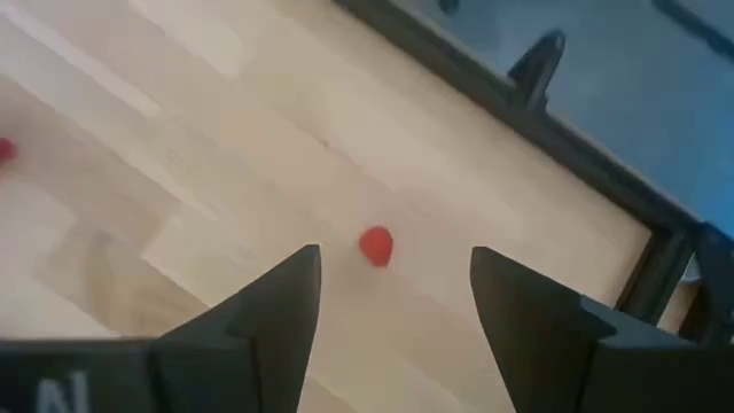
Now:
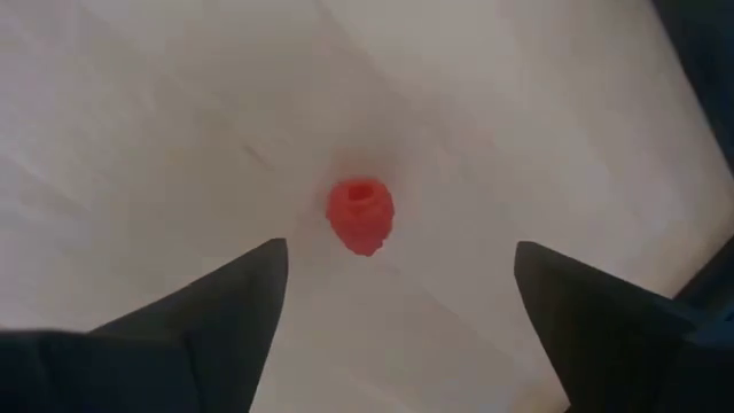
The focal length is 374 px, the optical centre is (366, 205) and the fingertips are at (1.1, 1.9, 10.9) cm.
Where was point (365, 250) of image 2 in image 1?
[379, 263]
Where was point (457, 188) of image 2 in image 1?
[431, 230]
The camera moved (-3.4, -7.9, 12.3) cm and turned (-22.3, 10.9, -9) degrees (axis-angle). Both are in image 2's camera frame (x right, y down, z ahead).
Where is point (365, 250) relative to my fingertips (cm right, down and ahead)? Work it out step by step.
In image 1: (379, 263)
Lens distortion: small
Without the rotation = (379, 263) rotated by (22.3, -10.9, 9) degrees = (309, 111)
Parallax in y = 111 - 250 = -139 px
Pixels from centre = 111 - 205 = -94 px
Depth = (focal length · move down - pixels from centre · move ahead) / parallax = (374 · (-7.9) - (-94) · 12.3) / (-139) = (-2954.6 - (-1156.2)) / (-139) = -1798.4 / (-139) = 12.9 cm
Right of the camera = (x - centre x) · depth / focal length = (365 - 366) · 12.9 / 374 = 0.0 cm
Down from the camera = (y - centre y) · depth / focal length = (250 - 205) · 12.9 / 374 = 1.6 cm
From the fingertips = (right, down, depth) - fingertips = (0.0, 1.6, 12.9) - (1.1, 1.9, 10.9) = (-1.1, -0.3, 2.0) cm
Between the fingers? no
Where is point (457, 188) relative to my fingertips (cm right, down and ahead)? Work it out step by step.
In image 1: (431, 230)
Lens distortion: small
Without the rotation = (431, 230) rotated by (22.3, -10.9, 9) degrees = (367, 86)
Parallax in y = 86 - 188 = -102 px
Pixels from centre = 86 - 205 = -119 px
Depth = (focal length · move down - pixels from centre · move ahead) / parallax = (374 · (-7.9) - (-119) · 12.3) / (-102) = (-2954.6 - (-1463.7)) / (-102) = -1490.9 / (-102) = 14.6 cm
Right of the camera = (x - centre x) · depth / focal length = (457 - 366) · 14.6 / 374 = 3.6 cm
Down from the camera = (y - centre y) · depth / focal length = (188 - 205) · 14.6 / 374 = -0.7 cm
From the fingertips = (right, down, depth) - fingertips = (3.6, -0.7, 14.6) - (1.1, 1.9, 10.9) = (2.5, -2.6, 3.7) cm
Between the fingers? no
